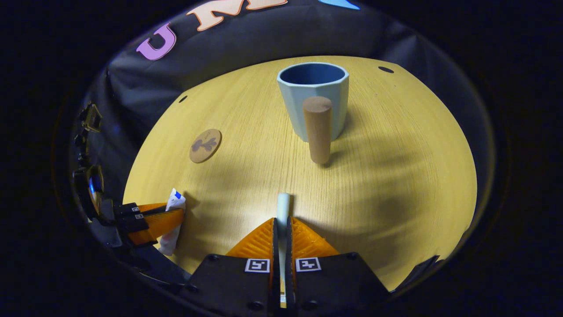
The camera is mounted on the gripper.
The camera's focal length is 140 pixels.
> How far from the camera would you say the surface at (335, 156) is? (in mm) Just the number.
178
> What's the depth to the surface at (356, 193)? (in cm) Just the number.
14.8
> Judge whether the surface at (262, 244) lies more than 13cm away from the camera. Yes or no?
no
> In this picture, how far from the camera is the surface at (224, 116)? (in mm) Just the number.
290
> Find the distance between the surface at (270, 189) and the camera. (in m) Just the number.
0.180
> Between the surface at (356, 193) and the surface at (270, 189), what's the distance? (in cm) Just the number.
10.9
